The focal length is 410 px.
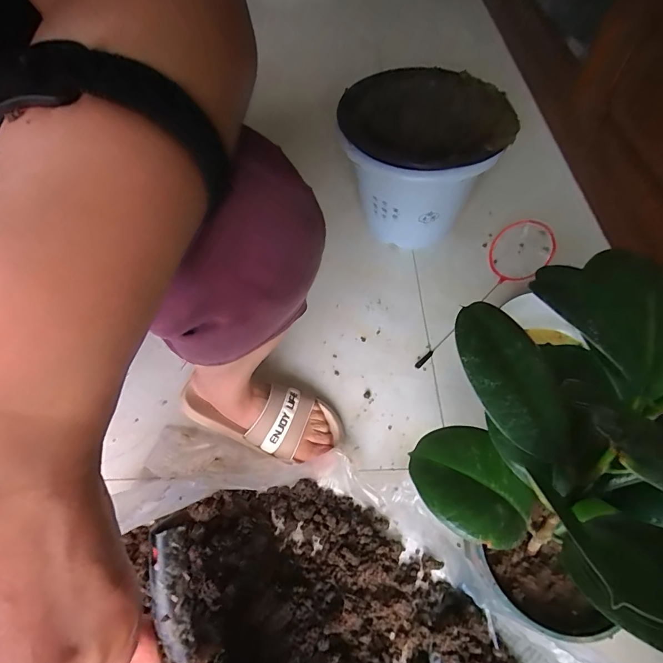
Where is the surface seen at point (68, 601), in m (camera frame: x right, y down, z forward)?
(-0.075, 0.077, 0.116)

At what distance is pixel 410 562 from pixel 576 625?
19.8cm

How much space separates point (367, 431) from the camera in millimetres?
617

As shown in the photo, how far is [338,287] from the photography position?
2.427 feet

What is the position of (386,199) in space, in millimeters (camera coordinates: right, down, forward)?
(92, -221, 679)

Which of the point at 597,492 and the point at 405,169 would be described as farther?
the point at 405,169

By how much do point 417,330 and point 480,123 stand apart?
1.166 feet

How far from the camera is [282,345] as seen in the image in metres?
0.700

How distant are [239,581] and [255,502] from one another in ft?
0.314

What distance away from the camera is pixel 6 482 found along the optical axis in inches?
4.22

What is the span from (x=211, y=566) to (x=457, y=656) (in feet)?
0.974

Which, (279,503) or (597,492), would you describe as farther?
(279,503)

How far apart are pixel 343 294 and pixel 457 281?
0.700ft

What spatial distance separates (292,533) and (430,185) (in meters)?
0.533

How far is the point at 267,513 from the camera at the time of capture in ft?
1.811

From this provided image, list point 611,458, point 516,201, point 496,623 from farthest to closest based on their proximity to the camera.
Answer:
point 516,201, point 496,623, point 611,458

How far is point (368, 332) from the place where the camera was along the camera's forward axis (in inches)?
27.64

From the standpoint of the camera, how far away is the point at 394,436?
609 mm

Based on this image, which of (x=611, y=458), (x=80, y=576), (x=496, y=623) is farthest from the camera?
(x=496, y=623)

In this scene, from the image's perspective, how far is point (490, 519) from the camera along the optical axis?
35.9cm

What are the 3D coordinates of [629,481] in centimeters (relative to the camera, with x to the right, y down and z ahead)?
(22.5, 11.3, 30.7)

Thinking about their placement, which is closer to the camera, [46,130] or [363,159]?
[46,130]

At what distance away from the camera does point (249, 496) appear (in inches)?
21.91
